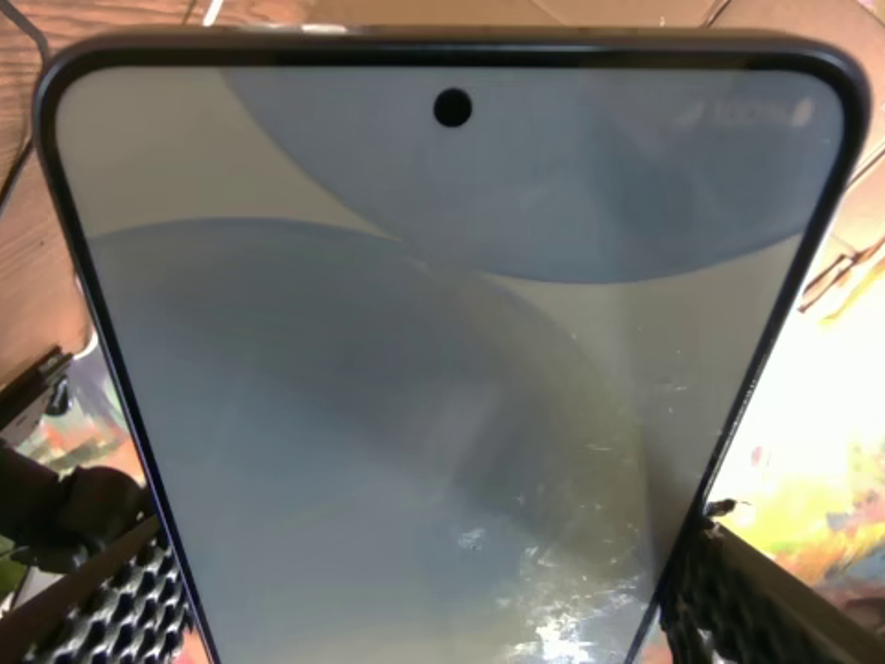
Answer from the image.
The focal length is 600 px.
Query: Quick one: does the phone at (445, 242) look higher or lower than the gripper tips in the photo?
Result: higher
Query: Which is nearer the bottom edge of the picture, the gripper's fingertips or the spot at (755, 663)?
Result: the spot at (755, 663)
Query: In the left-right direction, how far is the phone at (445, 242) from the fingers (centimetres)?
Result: right: 0.5
